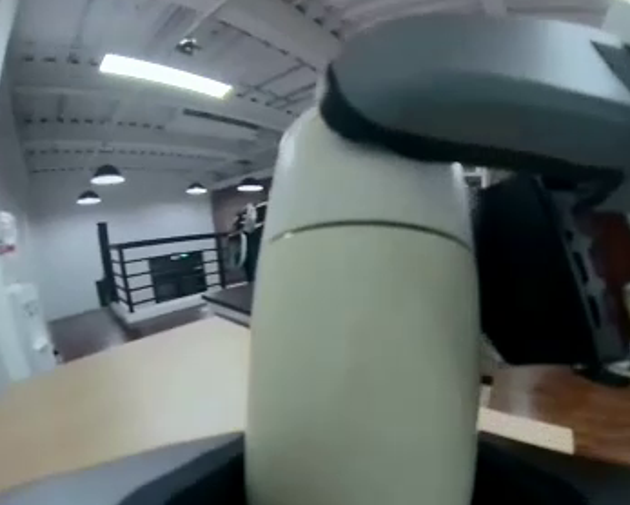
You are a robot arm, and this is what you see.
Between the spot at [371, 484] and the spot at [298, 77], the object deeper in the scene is the spot at [298, 77].
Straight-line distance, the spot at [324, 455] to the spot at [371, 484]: 0.017 meters.
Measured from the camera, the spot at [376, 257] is 0.074 meters away.
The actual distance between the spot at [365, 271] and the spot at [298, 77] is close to 3.593 meters.
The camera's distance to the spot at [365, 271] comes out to 0.074 meters.
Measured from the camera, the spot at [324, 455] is 0.066 meters away.
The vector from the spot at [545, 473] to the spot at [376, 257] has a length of 0.096 meters.
